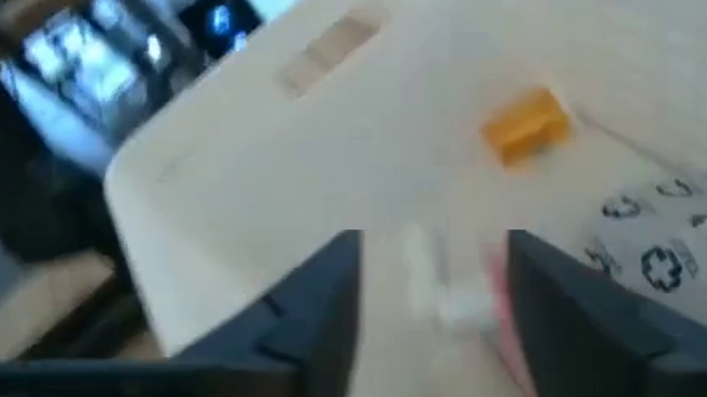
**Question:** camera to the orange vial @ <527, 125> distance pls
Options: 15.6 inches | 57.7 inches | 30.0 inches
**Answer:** 15.6 inches

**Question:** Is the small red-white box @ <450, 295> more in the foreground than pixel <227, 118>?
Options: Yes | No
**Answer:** No

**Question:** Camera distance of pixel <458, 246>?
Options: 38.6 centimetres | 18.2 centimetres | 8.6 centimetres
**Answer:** 38.6 centimetres

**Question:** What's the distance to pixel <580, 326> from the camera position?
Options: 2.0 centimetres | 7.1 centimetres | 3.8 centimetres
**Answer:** 7.1 centimetres

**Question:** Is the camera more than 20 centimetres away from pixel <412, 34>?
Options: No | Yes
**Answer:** Yes

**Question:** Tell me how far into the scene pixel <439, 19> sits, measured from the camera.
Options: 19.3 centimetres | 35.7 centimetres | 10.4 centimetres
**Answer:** 35.7 centimetres

